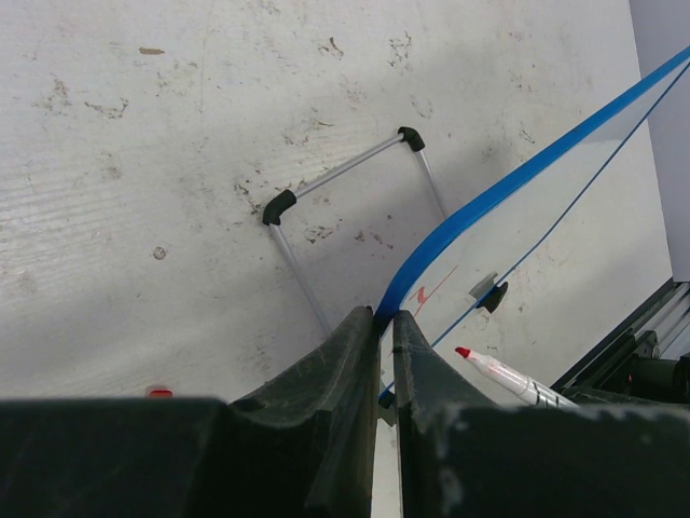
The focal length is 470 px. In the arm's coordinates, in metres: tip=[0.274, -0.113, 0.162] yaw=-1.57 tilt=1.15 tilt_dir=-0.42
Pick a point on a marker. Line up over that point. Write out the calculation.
Marker: pixel (530, 391)
Where the gripper would land: (206, 313)
Error right in the picture ≈ 0.077 m
Error up in the picture ≈ -0.031 m
Picture right, in the arm's axes = (cos(yaw), sin(yaw)) = (cos(-1.57), sin(-1.57)) = (0.001, -1.000)
Picture up, in the arm's axes = (-sin(yaw), cos(yaw)) = (1.000, 0.001)
Move = error right * picture right + error up * picture up = 0.077 * (0.001, -1.000) + (-0.031) * (1.000, 0.001) = (-0.031, -0.077) m
Target = tip + move = (0.274, -0.113) + (-0.031, -0.077) = (0.243, -0.190) m
Length of the move = sqrt((-0.031)^2 + (-0.077)^2) = 0.083 m
Already lined up (within 0.02 m)? 0.083 >= 0.02, so no
